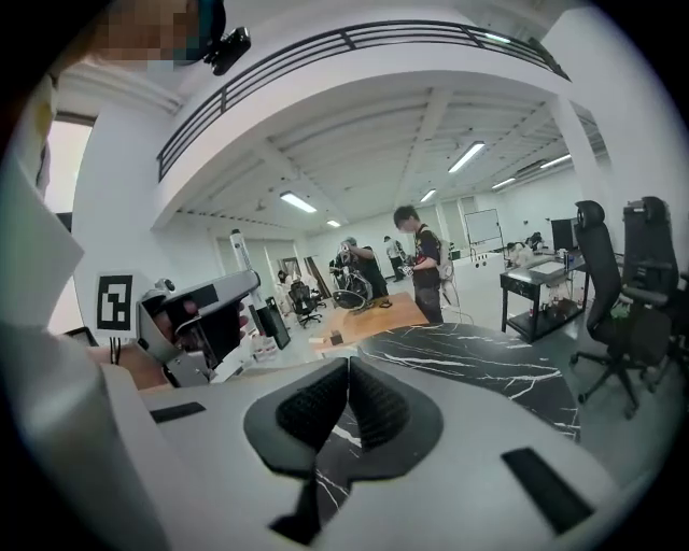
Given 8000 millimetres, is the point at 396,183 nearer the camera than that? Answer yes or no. yes
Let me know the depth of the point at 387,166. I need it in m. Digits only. 2.865
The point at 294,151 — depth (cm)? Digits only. 181.7
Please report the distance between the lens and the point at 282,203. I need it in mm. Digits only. 3384
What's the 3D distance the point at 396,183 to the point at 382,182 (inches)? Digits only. 19.5
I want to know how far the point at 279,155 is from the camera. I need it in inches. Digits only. 68.3
